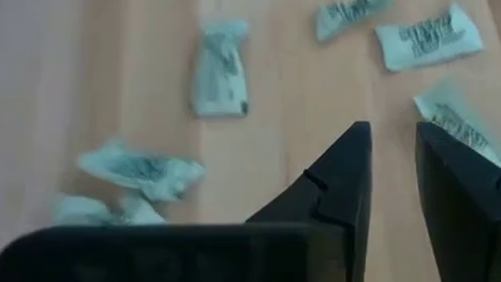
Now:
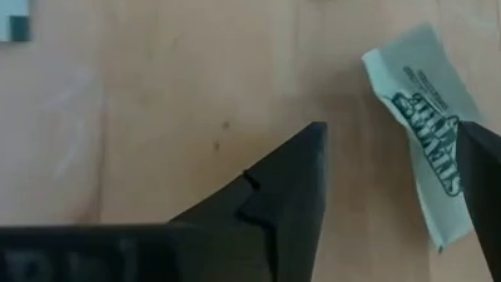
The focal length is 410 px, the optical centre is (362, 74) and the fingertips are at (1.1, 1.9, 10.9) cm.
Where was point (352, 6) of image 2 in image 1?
[403, 77]
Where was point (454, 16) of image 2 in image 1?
[458, 74]
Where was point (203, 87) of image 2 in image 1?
[332, 126]
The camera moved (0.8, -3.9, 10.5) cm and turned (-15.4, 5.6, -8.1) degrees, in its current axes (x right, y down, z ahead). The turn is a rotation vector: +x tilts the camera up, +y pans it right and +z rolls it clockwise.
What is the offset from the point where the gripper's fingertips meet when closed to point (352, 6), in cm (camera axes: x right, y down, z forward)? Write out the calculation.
Match in image 1: (403, 77)
Lens distortion: small
With the camera's turn undone = (403, 77) rotated by (15.4, -5.6, 8.1) degrees = (371, -32)
Disparity in y = -32 - 6 = -38 px
Pixels from centre = -32 - 74 = -106 px
Depth = (focal length * move down - pixels from centre * move ahead) / disparity = (410 * (-3.9) - (-106) * 10.5) / (-38) = (-1599 - (-1113)) / (-38) = -486 / (-38) = 12.8 cm
Right of the camera = (x - centre x) * depth / focal length = (352 - 362) * 12.8 / 410 = -0.3 cm
Down from the camera = (y - centre y) * depth / focal length = (6 - 74) * 12.8 / 410 = -2.1 cm
From the fingertips = (right, down, depth) - fingertips = (-0.3, -2.1, 12.8) - (1.1, 1.9, 10.9) = (-1.4, -4.0, 1.9) cm
Would closing now pinch that exact spot? no
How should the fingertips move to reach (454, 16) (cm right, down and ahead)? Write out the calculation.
Match in image 1: (458, 74)
Lens distortion: small
With the camera's turn undone = (458, 74) rotated by (15.4, -5.6, 8.1) degrees = (426, -26)
Disparity in y = -26 - 16 = -42 px
Pixels from centre = -26 - 74 = -100 px
Depth = (focal length * move down - pixels from centre * move ahead) / disparity = (410 * (-3.9) - (-100) * 10.5) / (-42) = (-1599 - (-1050)) / (-42) = -549 / (-42) = 13.1 cm
Right of the camera = (x - centre x) * depth / focal length = (454 - 362) * 13.1 / 410 = 2.9 cm
Down from the camera = (y - centre y) * depth / focal length = (16 - 74) * 13.1 / 410 = -1.9 cm
From the fingertips = (right, down, depth) - fingertips = (2.9, -1.9, 13.1) - (1.1, 1.9, 10.9) = (1.8, -3.8, 2.2) cm
Would closing now pinch that exact spot? no
